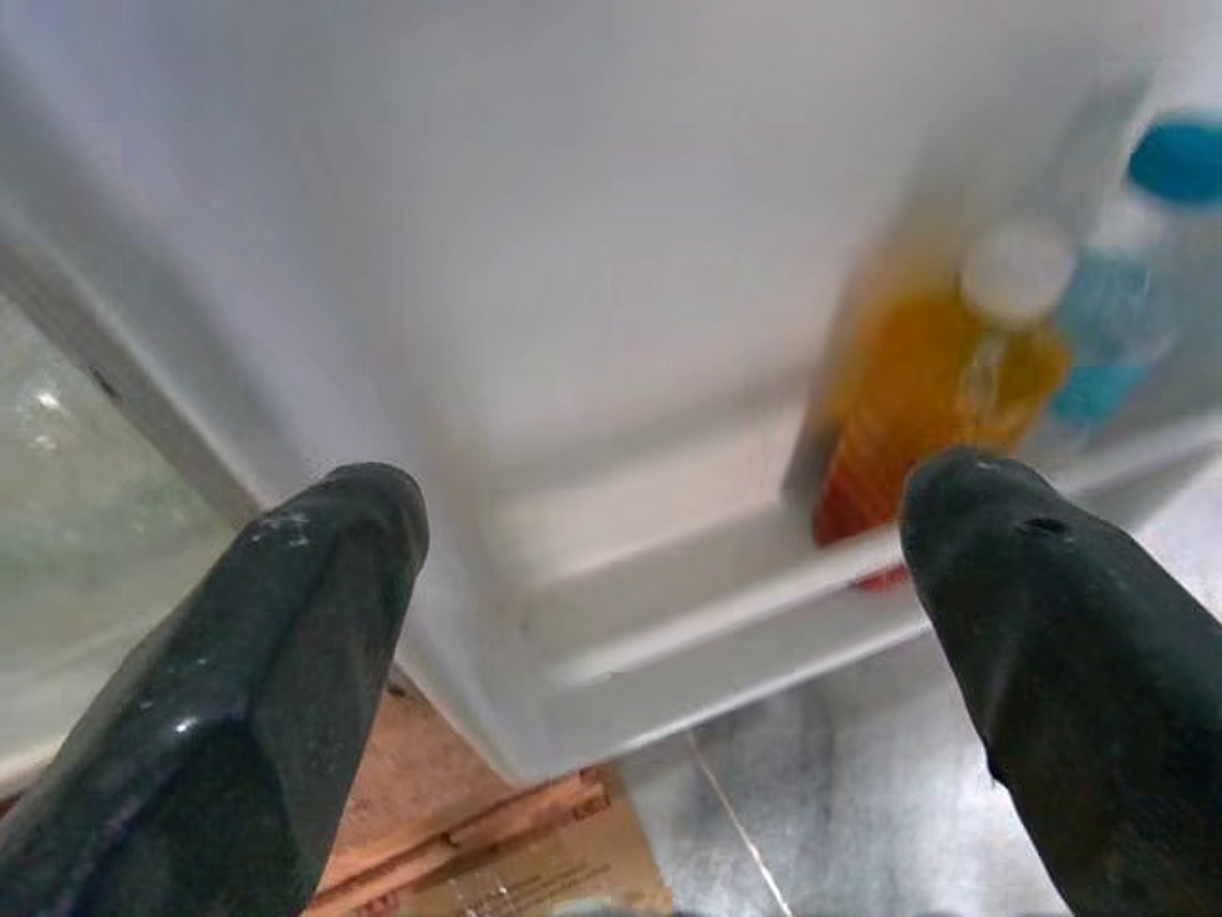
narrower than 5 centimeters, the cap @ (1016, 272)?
Yes
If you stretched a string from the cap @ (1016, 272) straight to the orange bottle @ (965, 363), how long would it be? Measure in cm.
Approx. 3.9 centimeters
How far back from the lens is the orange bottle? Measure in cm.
Approx. 27.9 centimeters
